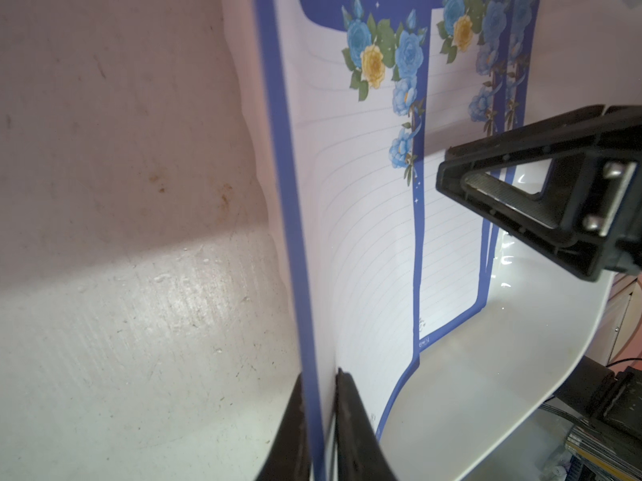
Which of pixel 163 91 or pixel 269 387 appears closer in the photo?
pixel 163 91

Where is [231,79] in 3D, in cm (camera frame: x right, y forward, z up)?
(-3.9, 11.6, 6.5)

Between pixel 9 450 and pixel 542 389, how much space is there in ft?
1.04

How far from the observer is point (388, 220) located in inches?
6.50

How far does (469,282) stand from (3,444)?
0.29m

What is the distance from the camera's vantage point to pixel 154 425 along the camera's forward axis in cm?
15.0

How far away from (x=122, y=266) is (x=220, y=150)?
65 mm

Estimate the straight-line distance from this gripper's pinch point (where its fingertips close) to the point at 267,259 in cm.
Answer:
7.3

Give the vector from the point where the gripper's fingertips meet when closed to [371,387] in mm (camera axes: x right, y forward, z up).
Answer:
(35, 90, -46)

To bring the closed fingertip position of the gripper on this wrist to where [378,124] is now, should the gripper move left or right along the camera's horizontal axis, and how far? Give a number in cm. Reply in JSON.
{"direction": "right", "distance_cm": 3.0}

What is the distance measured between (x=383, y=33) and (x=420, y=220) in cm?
10.2

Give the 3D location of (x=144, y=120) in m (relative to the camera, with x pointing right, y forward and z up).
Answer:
(-0.071, 0.107, 0.045)

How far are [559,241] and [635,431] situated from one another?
0.31 m

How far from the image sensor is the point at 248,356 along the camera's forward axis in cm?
16.4

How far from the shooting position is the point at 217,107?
11.7cm

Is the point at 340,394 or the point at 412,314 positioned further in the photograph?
the point at 412,314

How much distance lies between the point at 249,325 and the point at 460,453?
0.16m

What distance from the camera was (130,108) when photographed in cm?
10.4

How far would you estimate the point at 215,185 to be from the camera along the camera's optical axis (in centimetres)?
12.6

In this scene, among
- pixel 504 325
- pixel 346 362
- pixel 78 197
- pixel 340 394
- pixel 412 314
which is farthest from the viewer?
pixel 504 325

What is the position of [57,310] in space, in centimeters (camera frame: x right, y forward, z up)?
(-11.1, 11.4, -2.8)

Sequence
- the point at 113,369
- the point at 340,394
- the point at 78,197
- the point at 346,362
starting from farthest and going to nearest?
the point at 346,362, the point at 113,369, the point at 78,197, the point at 340,394

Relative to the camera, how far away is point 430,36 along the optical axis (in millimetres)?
140

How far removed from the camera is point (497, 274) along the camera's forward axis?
24.2cm

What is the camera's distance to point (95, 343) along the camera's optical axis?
0.12 metres

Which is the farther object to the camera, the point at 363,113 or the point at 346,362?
the point at 346,362

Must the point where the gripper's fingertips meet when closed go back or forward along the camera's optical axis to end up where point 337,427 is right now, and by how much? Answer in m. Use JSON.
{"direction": "back", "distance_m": 0.019}
